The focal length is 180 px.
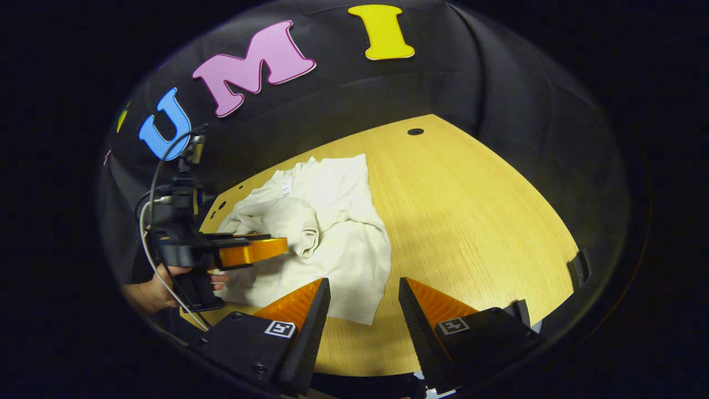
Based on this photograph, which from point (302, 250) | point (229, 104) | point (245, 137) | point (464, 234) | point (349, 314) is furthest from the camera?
point (245, 137)

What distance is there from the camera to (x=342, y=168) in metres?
0.455

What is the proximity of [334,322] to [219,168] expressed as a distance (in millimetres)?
772

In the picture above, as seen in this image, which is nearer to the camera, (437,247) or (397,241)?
(437,247)

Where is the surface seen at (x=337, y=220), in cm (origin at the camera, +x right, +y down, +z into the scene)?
(-3.3, 3.3, 31.7)

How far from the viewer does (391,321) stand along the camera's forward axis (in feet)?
0.563

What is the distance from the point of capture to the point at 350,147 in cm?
55.3

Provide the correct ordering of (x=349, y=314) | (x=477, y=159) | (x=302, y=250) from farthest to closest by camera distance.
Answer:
(x=477, y=159), (x=302, y=250), (x=349, y=314)

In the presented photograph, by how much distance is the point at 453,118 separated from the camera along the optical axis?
1.848 feet

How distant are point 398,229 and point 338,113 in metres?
0.495

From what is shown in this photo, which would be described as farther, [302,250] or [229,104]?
[229,104]

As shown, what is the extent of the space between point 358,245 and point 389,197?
0.125m

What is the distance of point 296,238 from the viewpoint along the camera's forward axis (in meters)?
0.284

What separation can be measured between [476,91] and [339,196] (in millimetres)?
688

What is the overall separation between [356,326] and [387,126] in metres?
0.672

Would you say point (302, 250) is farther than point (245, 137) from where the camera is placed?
No

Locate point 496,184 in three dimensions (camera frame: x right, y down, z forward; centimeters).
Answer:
(26.3, -4.2, 25.3)

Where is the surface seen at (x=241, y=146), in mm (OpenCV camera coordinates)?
(-432, -248, 536)

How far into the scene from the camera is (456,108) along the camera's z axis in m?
0.520

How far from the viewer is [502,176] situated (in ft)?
0.851

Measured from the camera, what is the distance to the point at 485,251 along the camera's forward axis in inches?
7.41

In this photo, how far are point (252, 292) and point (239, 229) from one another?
7.89 inches

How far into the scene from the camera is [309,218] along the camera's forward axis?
0.301 meters
